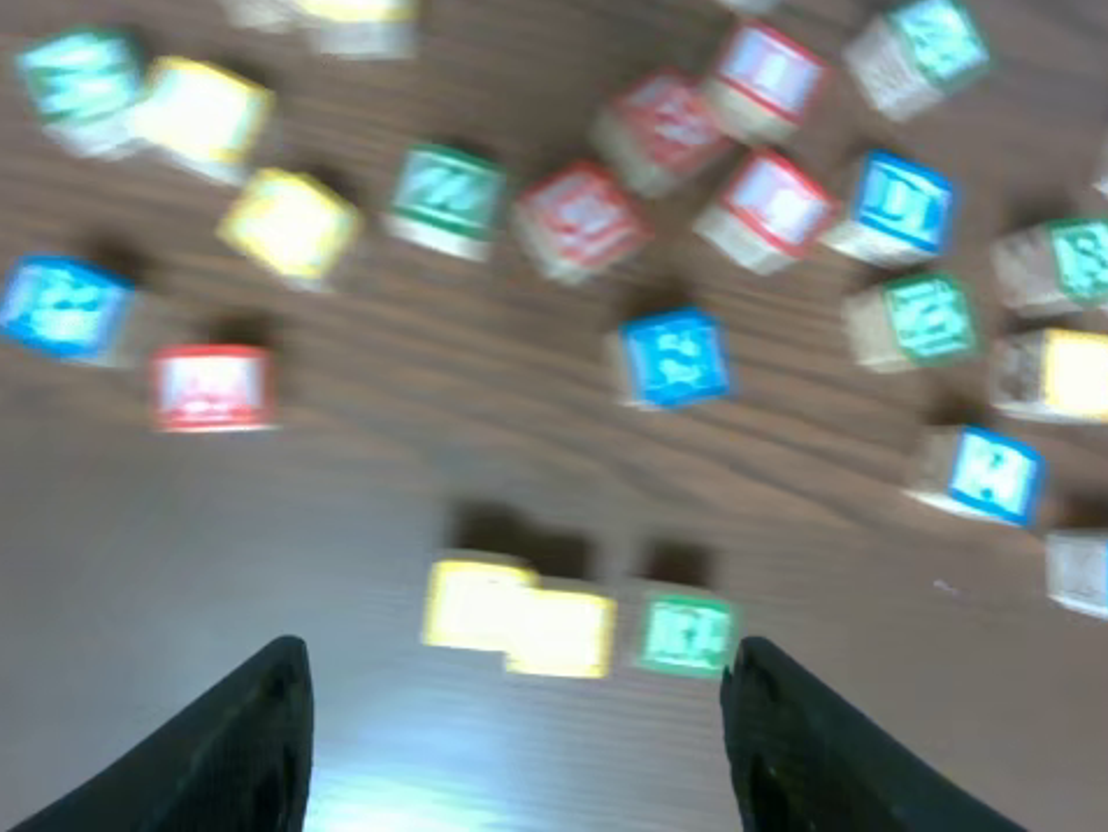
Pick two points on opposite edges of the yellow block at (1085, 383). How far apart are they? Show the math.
Actual size ≈ 3.2 cm
Edge pixels: (1082, 416), (1091, 336)
Size in pixels = √((1091 − 1082)² + (416 − 336)²) = 81 px
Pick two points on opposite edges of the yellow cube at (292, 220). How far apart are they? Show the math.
Actual size ≈ 3.3 cm
Edge pixels: (266, 263), (316, 185)
Size in pixels = √((316 − 266)² + (263 − 185)²) = 93 px
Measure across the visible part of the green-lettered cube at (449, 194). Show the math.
Actual size ≈ 3.6 cm
Edge pixels: (434, 246), (463, 151)
Size in pixels = √((463 − 434)² + (246 − 151)²) = 99 px
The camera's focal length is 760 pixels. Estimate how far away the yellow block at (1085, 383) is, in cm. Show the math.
Distance from the camera = focal length × actual size ÷ size in pixels = 760 × 3.2 ÷ 81 = 30.0 cm
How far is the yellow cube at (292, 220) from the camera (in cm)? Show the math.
Distance from the camera = focal length × actual size ÷ size in pixels = 760 × 3.3 ÷ 93 = 27.0 cm
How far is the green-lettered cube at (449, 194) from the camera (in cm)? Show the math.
Distance from the camera = focal length × actual size ÷ size in pixels = 760 × 3.6 ÷ 99 = 27.6 cm
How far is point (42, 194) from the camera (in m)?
0.288
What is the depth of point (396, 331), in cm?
29.8
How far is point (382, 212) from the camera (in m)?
0.299
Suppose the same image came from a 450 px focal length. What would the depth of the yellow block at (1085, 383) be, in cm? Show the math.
Distance from the camera = focal length × actual size ÷ size in pixels = 450 × 3.2 ÷ 81 = 17.8 cm
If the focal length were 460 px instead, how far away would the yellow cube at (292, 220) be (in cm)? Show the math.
Distance from the camera = focal length × actual size ÷ size in pixels = 460 × 3.3 ÷ 93 = 16.3 cm
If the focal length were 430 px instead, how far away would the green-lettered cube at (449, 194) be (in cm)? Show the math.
Distance from the camera = focal length × actual size ÷ size in pixels = 430 × 3.6 ÷ 99 = 15.6 cm
